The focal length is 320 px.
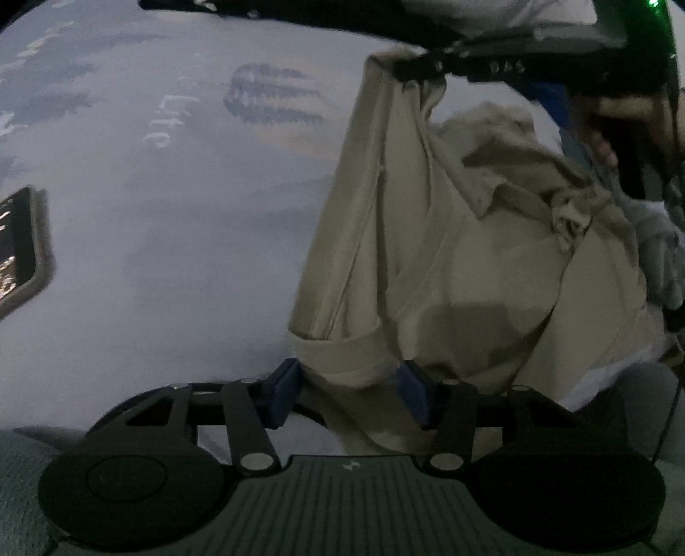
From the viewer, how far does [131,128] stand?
0.161 m

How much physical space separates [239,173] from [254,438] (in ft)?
0.534

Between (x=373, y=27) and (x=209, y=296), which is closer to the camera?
(x=209, y=296)

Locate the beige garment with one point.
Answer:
(450,256)

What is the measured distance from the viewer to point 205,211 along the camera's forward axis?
0.162 metres

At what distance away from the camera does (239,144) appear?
0.621 ft

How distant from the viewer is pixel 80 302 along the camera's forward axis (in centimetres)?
11.8

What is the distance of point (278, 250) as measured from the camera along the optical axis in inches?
6.81

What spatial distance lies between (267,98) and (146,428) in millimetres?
246

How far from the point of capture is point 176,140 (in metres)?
0.172

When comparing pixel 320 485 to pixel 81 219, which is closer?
pixel 320 485

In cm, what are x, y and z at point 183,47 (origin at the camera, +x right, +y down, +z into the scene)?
(-17.1, -24.7, 21.7)

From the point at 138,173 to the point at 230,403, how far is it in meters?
0.157

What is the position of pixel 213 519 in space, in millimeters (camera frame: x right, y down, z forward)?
(-24, 39, 41)

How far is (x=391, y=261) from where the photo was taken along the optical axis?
18.5 cm

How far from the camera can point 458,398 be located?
0.090m

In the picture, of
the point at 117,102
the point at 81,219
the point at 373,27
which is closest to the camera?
the point at 81,219

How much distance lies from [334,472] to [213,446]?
11.7cm
